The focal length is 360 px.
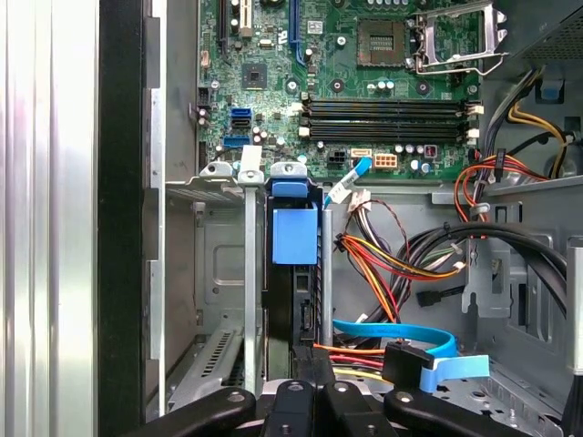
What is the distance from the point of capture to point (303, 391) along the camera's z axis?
0.361ft

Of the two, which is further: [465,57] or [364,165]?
[465,57]

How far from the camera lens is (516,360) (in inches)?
10.62

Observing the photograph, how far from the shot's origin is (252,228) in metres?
0.18

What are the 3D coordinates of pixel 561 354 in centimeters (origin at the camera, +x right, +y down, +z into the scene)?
(17.0, 8.3, 22.4)

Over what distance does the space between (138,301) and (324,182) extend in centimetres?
20.9

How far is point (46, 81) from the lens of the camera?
6.04 inches

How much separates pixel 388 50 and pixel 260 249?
0.776 feet

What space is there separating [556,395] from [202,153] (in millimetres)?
312

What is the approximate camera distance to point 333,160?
0.31 meters

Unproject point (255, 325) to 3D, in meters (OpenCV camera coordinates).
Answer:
(-0.018, 0.050, 0.177)

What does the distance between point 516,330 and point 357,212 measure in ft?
0.49

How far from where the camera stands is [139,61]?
0.16m

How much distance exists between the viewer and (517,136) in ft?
1.08

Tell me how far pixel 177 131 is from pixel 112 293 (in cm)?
15.0

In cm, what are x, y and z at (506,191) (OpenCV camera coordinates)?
(16.4, -2.4, 27.1)

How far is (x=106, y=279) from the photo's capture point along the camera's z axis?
15.5 cm

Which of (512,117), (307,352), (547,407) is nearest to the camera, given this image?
(307,352)

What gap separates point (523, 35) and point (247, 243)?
0.886 ft

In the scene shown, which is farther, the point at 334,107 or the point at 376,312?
the point at 334,107

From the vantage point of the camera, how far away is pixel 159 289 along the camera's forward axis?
0.16 metres

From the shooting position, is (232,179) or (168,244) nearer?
(232,179)

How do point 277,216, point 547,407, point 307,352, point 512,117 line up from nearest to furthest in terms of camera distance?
point 307,352, point 277,216, point 547,407, point 512,117
